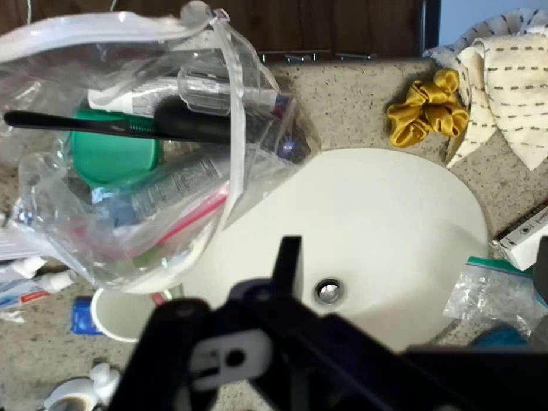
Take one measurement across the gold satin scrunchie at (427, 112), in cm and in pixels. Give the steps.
Actual span ≈ 8.7 cm
Opposite edges: (386, 113), (460, 103)
Span in the image = √((460 − 386)² + (113 − 103)²) = 75 px
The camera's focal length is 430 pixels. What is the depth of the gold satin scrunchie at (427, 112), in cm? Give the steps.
Distance from the camera = focal length × actual span / span in the image = 430 × 8.7 / 75 = 49.9 cm
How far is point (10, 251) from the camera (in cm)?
43.3
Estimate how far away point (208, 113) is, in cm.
41.0
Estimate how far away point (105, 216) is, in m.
0.425
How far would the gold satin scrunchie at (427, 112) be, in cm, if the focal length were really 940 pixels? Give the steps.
Distance from the camera = focal length × actual span / span in the image = 940 × 8.7 / 75 = 109.0 cm
